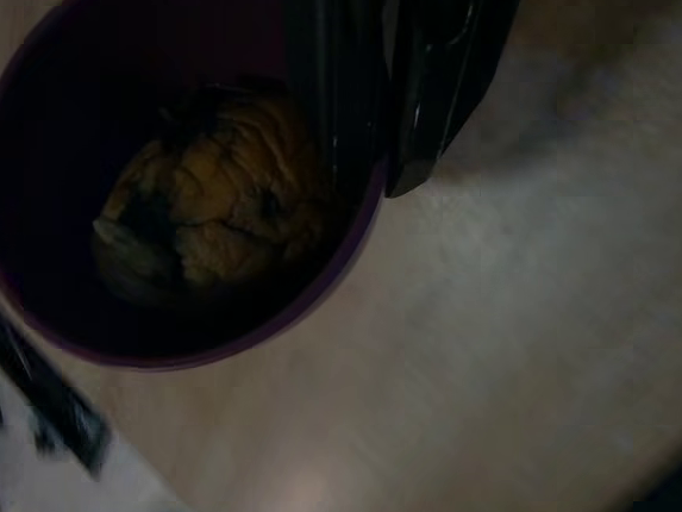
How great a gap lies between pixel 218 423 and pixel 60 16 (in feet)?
0.985

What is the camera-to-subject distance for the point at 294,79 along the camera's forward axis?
0.068 metres

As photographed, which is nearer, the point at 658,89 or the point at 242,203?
the point at 242,203

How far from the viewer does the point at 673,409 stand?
21.4 centimetres

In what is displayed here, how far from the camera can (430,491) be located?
0.279 meters

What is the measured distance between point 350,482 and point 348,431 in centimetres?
3.7

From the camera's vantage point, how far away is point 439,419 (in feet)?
0.874

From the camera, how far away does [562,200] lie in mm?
215

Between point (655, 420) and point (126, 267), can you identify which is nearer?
point (126, 267)

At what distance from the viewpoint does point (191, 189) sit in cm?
11.3

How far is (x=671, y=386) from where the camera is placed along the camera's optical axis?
0.212m

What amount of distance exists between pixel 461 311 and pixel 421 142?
185 mm

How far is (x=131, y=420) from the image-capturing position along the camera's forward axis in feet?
1.315

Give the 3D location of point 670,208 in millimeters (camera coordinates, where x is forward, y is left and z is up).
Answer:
(198, -136, 19)

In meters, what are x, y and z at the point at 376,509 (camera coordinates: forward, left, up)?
(0.299, -0.022, -0.161)

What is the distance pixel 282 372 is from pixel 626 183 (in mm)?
221

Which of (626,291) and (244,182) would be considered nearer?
(244,182)
